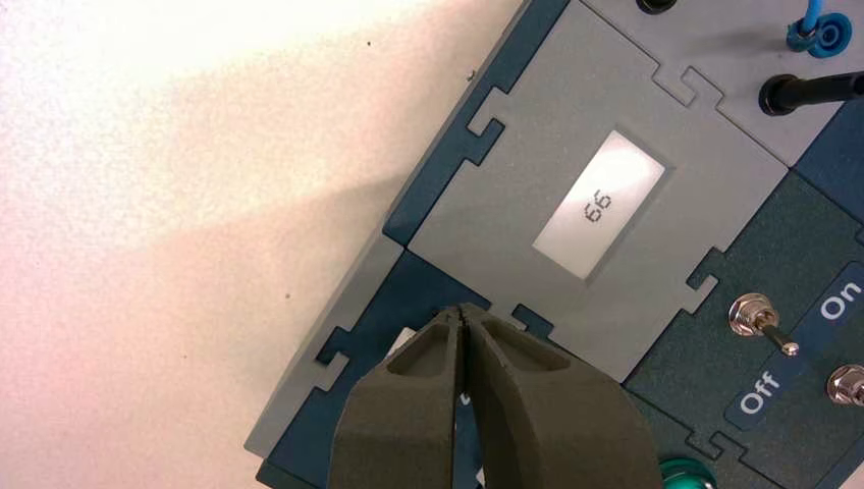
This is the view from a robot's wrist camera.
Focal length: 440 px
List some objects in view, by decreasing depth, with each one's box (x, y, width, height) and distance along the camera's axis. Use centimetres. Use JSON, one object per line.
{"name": "metal toggle switch", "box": [826, 365, 38, 41], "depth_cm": 17.1}
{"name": "metal toggle switch", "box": [728, 293, 72, 64], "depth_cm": 16.0}
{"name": "blue cable plug", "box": [787, 18, 30, 34], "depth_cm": 14.6}

